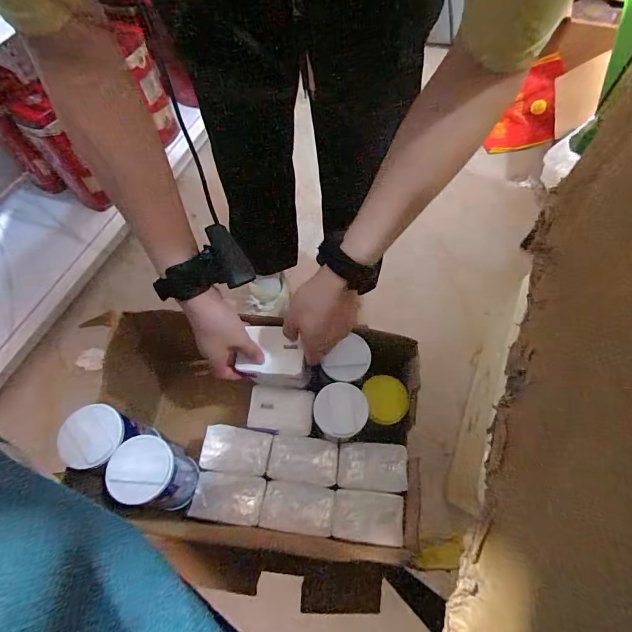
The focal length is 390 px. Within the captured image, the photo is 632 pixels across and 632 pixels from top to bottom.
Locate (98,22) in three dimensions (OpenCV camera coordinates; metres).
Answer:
(-0.165, -0.222, 0.293)

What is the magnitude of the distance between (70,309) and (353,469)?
0.895 m

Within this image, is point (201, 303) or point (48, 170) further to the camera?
point (48, 170)

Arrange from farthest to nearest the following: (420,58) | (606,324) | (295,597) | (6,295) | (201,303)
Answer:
(6,295)
(295,597)
(420,58)
(201,303)
(606,324)

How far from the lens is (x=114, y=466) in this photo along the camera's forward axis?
400 millimetres

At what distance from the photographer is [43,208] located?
1.039 metres

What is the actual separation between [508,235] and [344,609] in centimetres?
112.2

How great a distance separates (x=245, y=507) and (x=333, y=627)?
1.714 ft

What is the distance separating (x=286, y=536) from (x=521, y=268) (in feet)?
3.430

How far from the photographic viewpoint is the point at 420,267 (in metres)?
1.186

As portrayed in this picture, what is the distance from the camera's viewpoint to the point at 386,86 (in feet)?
1.618

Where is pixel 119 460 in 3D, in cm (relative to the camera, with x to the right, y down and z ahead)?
(-20.4, 15.1, 40.2)

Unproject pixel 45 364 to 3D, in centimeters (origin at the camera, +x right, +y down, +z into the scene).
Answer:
(-66.8, 12.1, 95.5)

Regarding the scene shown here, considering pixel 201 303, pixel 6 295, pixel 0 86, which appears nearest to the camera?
pixel 201 303

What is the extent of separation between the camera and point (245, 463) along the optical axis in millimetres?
502

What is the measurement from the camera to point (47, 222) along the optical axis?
40.82 inches

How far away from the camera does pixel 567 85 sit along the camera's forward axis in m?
1.067

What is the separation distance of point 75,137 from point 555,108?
1.249 meters

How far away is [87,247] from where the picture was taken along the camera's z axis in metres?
1.073

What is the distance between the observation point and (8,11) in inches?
10.51

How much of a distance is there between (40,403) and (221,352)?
2.424ft

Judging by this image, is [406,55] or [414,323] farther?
[414,323]

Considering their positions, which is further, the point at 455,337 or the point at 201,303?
the point at 455,337
